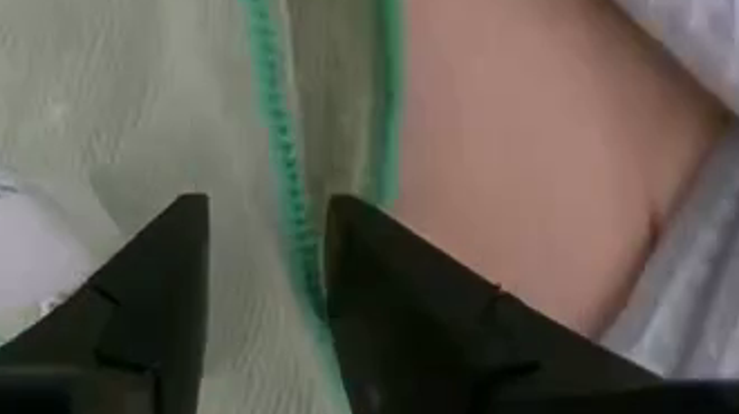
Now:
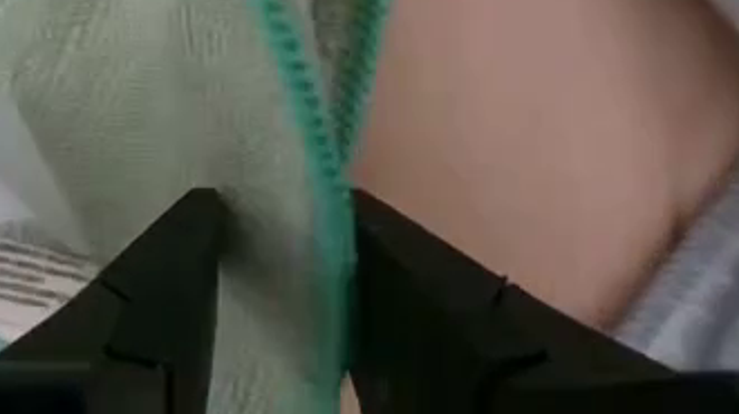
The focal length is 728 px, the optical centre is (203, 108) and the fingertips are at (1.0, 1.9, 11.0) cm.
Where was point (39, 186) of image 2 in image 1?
[108, 244]
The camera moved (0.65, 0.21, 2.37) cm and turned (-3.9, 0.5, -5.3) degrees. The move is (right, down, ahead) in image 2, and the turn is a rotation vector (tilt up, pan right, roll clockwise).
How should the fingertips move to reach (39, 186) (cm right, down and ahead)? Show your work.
Same point in image 1: (108, 244)
Lens distortion: small
Without the rotation = (108, 244) rotated by (3.9, -0.5, 5.3) degrees = (93, 184)
Parallax in x = 93 - 39 = 54 px
Pixels from centre = 93 - 203 = -110 px
Depth = (focal length × move right - pixels from centre × move ahead) / parallax = (728 × 0.65 - (-110) × 2.37) / 54 = (473.2 - (-260.7)) / 54 = 733.9 / 54 = 13.6 cm
Right of the camera = (x - centre x) × depth / focal length = (39 - 203) × 13.6 / 728 = -3.1 cm
Down from the camera = (y - centre y) × depth / focal length = (186 - 108) × 13.6 / 728 = 1.5 cm
Offset = (right, down, depth) - fingertips = (-3.1, 1.5, 13.6) - (1.0, 1.9, 11.0) = (-4.1, -0.4, 2.6) cm
Is that point where the fingertips would close? no
